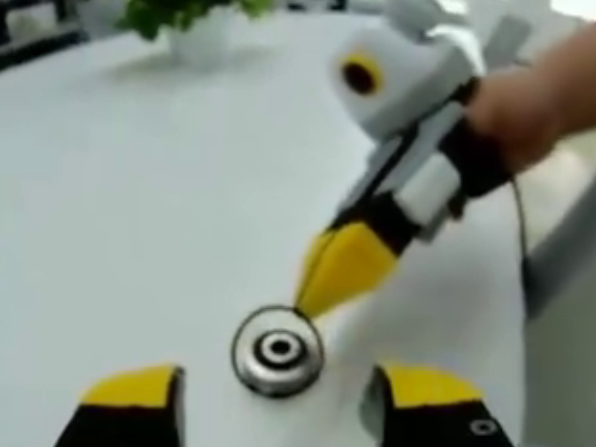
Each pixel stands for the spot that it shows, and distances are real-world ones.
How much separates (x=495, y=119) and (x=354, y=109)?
90 millimetres

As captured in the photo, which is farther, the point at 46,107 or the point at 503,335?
the point at 46,107

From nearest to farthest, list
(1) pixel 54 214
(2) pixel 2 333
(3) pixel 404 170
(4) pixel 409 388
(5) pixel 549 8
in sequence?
(4) pixel 409 388 < (3) pixel 404 170 < (2) pixel 2 333 < (1) pixel 54 214 < (5) pixel 549 8

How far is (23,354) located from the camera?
211 mm

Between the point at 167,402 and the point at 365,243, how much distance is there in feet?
0.388

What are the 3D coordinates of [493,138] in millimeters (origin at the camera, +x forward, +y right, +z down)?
(225, 121, -49)

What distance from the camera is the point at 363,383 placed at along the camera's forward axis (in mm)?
222

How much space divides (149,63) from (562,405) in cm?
90.1

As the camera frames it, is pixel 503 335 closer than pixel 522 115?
No

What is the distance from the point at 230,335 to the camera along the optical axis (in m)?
0.248

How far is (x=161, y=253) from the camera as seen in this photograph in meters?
0.306

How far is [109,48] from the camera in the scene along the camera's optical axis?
0.974m

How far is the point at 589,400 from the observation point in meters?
0.198

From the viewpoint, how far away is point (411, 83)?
0.208m

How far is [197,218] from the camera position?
347 mm

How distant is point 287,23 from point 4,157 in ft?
3.627

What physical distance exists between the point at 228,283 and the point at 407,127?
0.530 ft

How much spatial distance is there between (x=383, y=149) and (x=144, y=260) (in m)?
0.193

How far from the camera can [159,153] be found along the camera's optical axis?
17.57 inches

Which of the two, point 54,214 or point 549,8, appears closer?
point 54,214

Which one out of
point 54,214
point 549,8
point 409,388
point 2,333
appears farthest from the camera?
point 549,8

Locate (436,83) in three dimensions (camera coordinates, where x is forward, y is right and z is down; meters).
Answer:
(0.204, 0.077, -0.075)

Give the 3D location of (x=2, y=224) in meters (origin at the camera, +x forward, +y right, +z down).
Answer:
(0.317, -0.282, 0.009)
